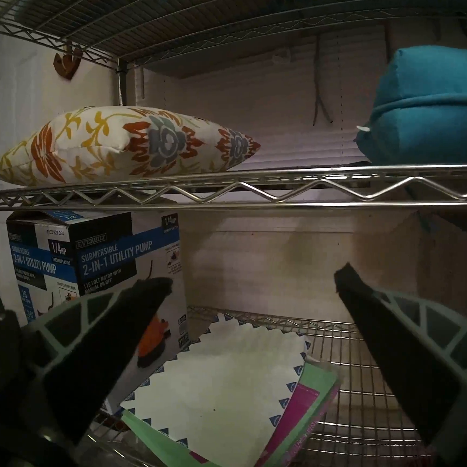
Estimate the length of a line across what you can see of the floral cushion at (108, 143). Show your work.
Actual size ≈ 38.4 cm
Endpoints: (9, 150), (244, 134)
Size in the image = √((244 - 9)² + (150 - 134)²) = 236 px
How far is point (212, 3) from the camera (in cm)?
48.6
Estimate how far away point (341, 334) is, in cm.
66.0
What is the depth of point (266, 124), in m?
0.770
